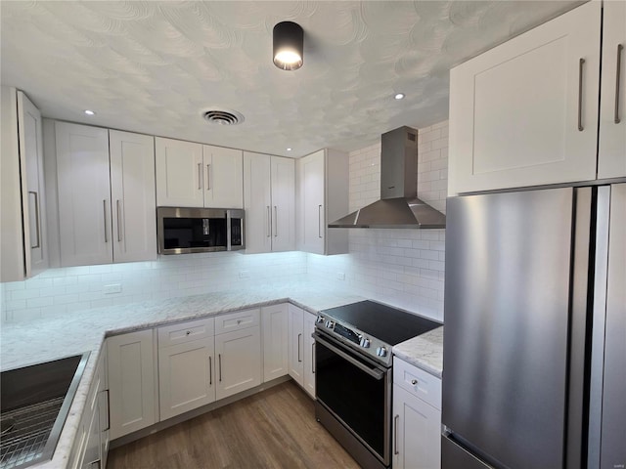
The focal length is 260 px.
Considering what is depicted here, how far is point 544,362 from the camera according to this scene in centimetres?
94

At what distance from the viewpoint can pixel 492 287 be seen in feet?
3.52

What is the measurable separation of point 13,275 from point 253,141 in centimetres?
187

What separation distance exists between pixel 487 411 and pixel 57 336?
2.53 meters

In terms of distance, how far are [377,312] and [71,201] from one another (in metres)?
2.58

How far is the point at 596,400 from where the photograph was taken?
86 centimetres

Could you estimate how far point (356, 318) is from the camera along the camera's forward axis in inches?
83.1

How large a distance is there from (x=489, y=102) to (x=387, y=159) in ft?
3.36

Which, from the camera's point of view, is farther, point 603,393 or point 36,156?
point 36,156

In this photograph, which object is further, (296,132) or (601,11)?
(296,132)

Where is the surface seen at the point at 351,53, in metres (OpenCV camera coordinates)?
(0.17, -0.82, 1.17)

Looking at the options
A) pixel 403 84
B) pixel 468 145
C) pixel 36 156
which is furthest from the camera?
pixel 36 156

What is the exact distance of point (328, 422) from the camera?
2123 mm

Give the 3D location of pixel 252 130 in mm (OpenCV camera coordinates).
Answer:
(-497, -861, 2146)

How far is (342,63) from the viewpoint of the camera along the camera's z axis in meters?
1.24

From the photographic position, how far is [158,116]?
1869mm

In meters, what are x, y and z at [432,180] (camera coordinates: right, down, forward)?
(0.96, -0.44, 2.09)

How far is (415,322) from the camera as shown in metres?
2.03

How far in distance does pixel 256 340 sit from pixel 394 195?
187 cm

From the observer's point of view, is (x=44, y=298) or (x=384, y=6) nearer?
(x=384, y=6)

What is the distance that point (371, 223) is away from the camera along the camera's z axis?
1957 mm

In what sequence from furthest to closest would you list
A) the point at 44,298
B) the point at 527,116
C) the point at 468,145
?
the point at 44,298, the point at 468,145, the point at 527,116

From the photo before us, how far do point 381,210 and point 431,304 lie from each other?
87 cm
